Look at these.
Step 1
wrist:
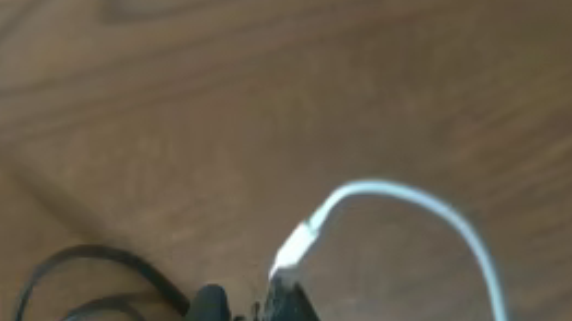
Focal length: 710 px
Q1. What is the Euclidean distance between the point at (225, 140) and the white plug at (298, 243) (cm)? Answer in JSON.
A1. {"estimate_cm": 7}

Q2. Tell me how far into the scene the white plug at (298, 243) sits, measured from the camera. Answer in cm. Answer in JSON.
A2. {"estimate_cm": 37}

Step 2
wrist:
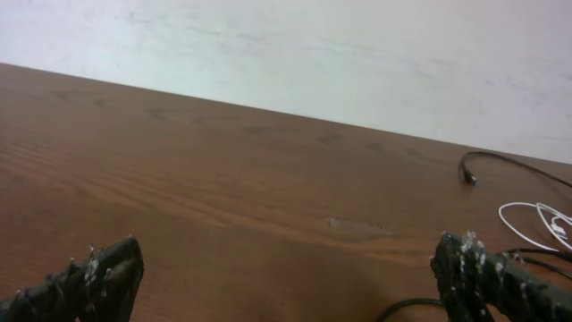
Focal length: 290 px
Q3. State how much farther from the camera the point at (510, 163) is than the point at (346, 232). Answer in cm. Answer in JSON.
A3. {"estimate_cm": 21}

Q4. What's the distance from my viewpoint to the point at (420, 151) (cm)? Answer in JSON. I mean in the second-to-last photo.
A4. {"estimate_cm": 35}

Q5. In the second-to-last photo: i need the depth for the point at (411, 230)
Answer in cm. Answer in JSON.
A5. {"estimate_cm": 35}

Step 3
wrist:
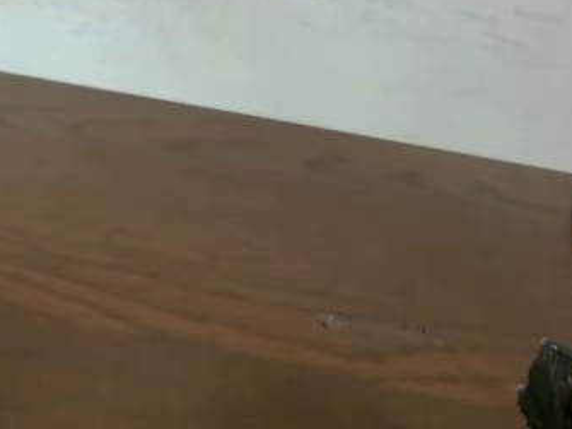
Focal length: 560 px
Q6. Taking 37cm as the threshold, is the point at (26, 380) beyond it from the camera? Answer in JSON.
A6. {"estimate": false}

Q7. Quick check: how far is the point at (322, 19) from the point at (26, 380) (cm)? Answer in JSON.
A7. {"estimate_cm": 44}

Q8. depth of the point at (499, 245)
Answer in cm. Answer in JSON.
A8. {"estimate_cm": 48}

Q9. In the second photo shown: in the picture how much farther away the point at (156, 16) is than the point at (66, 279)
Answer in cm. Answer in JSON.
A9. {"estimate_cm": 50}

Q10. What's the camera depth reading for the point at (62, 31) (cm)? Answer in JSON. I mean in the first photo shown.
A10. {"estimate_cm": 43}

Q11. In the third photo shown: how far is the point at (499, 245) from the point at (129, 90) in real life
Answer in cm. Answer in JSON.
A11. {"estimate_cm": 42}

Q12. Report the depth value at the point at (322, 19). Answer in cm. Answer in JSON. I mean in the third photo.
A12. {"estimate_cm": 56}

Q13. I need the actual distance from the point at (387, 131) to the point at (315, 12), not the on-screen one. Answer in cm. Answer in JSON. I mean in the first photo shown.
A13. {"estimate_cm": 7}

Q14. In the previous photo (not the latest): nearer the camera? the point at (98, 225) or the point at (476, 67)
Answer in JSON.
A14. {"estimate": "point at (98, 225)"}

